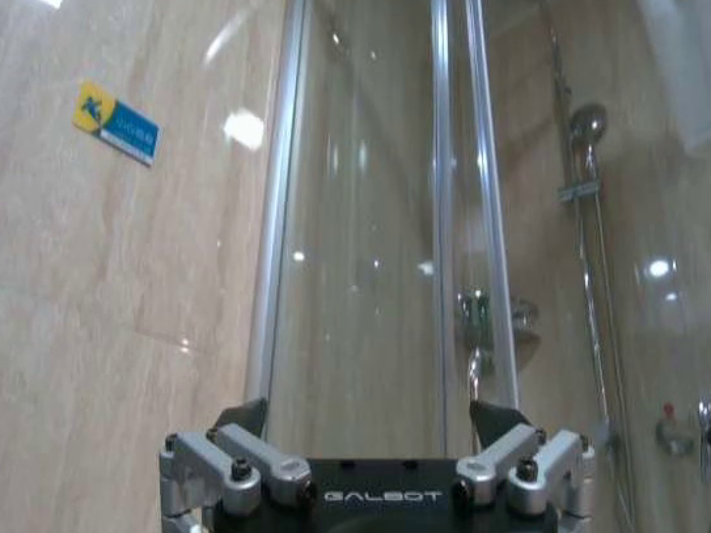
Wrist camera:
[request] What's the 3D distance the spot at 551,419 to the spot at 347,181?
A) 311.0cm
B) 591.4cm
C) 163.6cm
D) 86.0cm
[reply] D) 86.0cm
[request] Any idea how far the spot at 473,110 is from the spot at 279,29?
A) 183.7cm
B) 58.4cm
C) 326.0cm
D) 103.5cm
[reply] B) 58.4cm
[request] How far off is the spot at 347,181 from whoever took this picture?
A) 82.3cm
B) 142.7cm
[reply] A) 82.3cm
